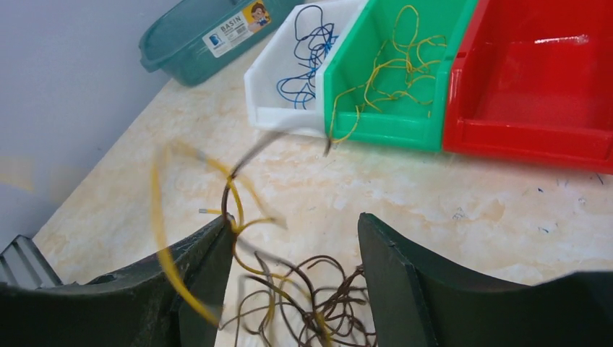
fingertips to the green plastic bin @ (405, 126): 0.18 m
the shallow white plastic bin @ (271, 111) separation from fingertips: 0.26 m
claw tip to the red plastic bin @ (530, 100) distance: 0.27 m
